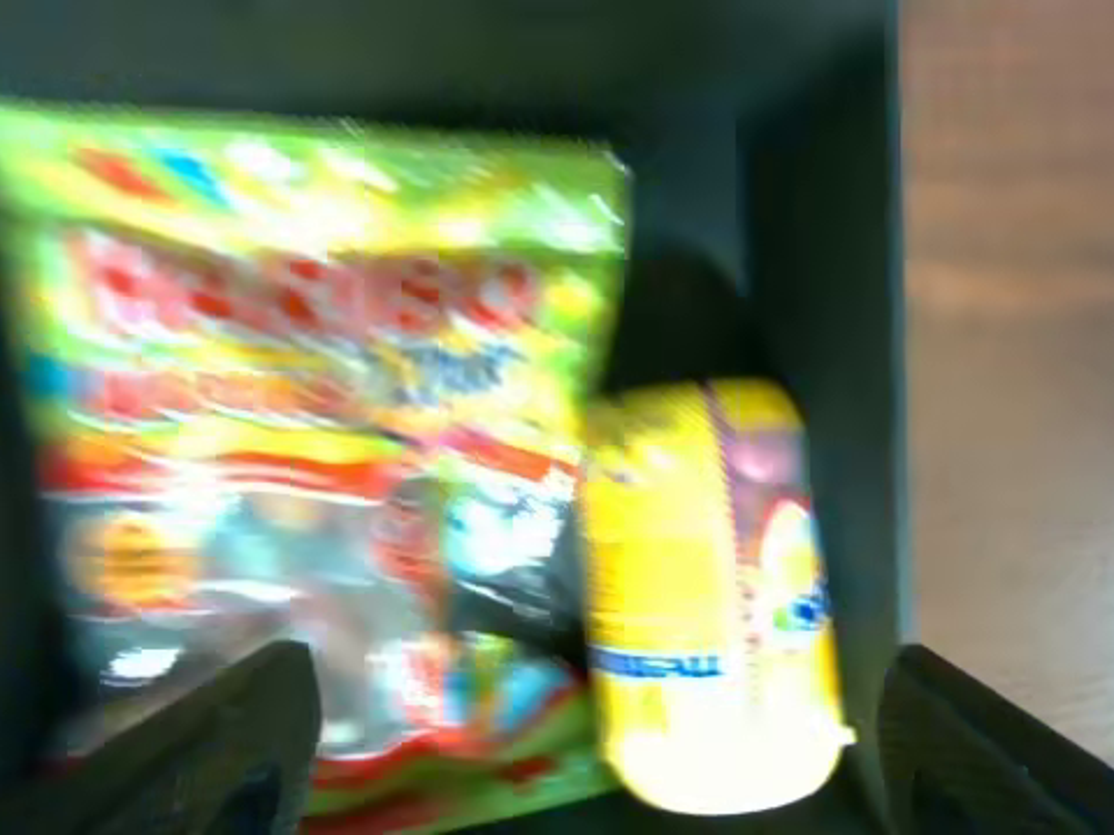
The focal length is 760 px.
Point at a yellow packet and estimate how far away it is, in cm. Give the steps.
Location: (715, 590)
Opposite edges: (587, 613), (824, 583)
Span in the image = √((824 − 587)² + (613 − 583)²) = 239 px
Real span ≈ 5.3 cm
Distance from the camera = focal length × real span ÷ span in the image = 760 × 5.3 ÷ 239 = 16.9 cm
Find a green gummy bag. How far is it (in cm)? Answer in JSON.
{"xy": [309, 441], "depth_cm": 16.8}
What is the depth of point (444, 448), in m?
0.18
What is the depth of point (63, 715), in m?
0.18
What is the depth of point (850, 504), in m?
0.16
